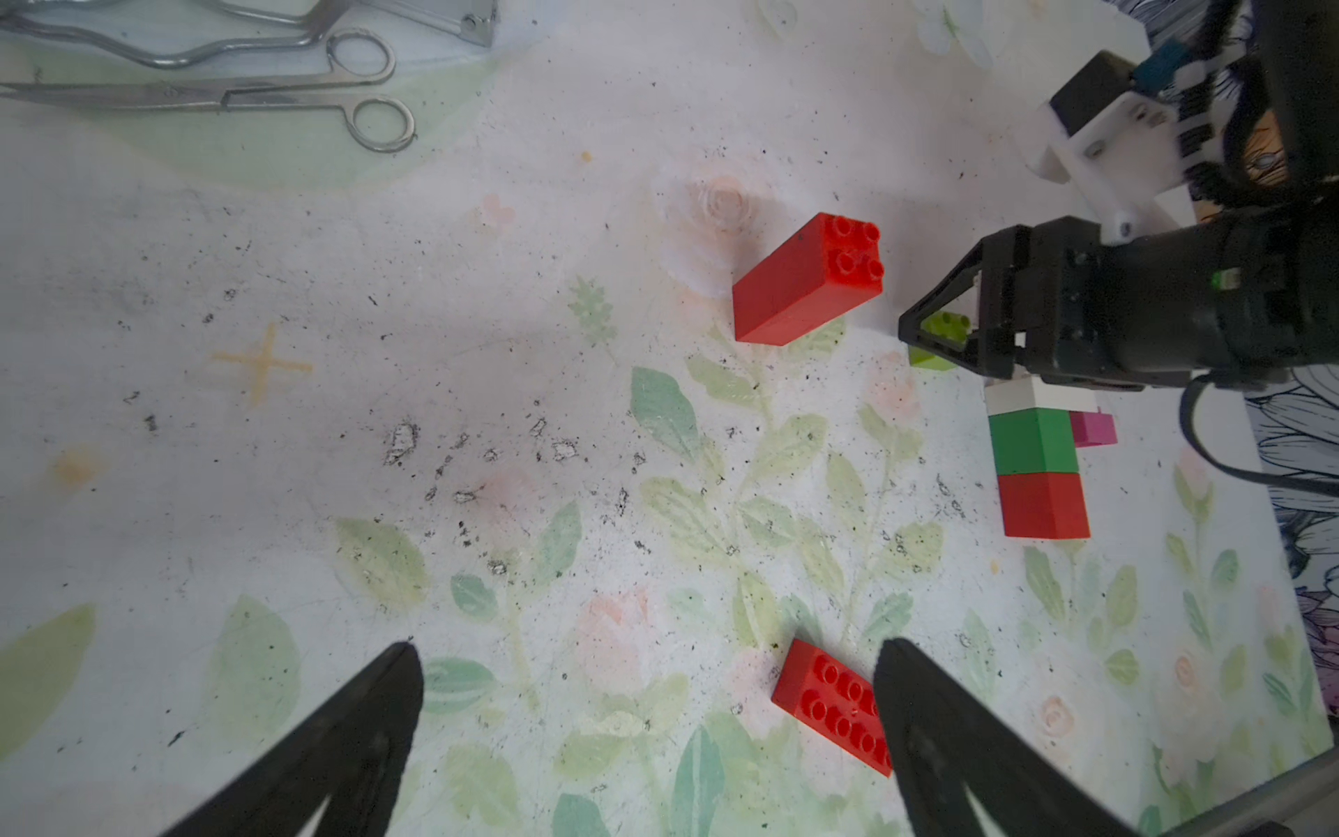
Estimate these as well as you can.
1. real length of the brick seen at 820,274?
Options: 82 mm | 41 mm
82 mm
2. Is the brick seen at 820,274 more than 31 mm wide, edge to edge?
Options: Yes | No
Yes
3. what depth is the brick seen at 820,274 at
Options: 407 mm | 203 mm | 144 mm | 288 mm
203 mm
